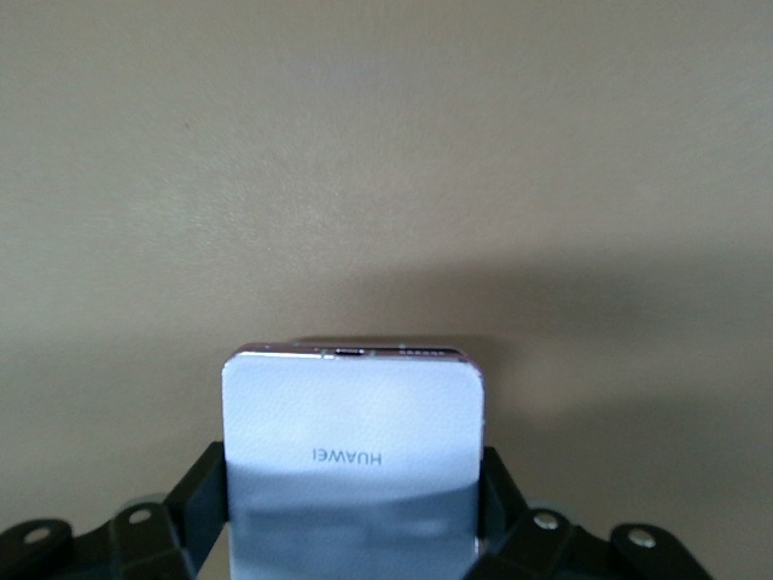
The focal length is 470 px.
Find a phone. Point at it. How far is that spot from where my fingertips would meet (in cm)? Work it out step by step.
Where the fingertips would meet: pixel (358, 462), depth ≈ 16.4 cm
Phone: pixel (355, 441), depth ≈ 13.3 cm
Ahead = object depth - fingertip depth = 13.3 - 16.4 = -3.1 cm
Right of the fingertips ≈ 0.1 cm
Down from the fingertips ≈ -1.7 cm
Straight-line distance = √(ahead² + right² + down²) = √((-3.1)² + 0.1² + (-1.7)²) = 3.5 cm
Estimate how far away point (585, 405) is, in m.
0.162
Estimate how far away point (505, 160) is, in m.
0.158
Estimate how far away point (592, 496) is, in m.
0.164
